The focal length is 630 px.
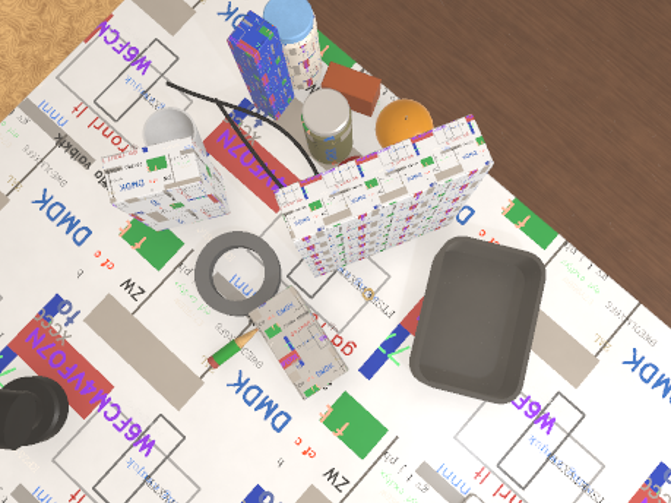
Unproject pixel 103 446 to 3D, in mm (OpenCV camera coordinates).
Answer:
(-311, 262, 854)

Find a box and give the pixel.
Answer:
[385, 196]

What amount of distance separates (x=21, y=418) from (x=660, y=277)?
1.447 m

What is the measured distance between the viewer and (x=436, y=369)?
2.784 feet

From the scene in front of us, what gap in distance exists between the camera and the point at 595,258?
157.8cm

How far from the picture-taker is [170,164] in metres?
0.734

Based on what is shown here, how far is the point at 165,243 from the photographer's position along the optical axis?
893mm

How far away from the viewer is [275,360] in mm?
862

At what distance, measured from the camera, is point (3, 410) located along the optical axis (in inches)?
28.65

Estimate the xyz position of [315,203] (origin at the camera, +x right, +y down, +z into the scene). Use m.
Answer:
(-0.019, -0.045, 0.592)

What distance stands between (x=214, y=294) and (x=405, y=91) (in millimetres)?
1006

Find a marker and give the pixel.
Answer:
(230, 350)

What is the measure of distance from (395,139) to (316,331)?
10.76 inches

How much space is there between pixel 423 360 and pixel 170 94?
1.722 feet

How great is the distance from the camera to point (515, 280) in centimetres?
86.3

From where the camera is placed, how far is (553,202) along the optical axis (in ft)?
5.265
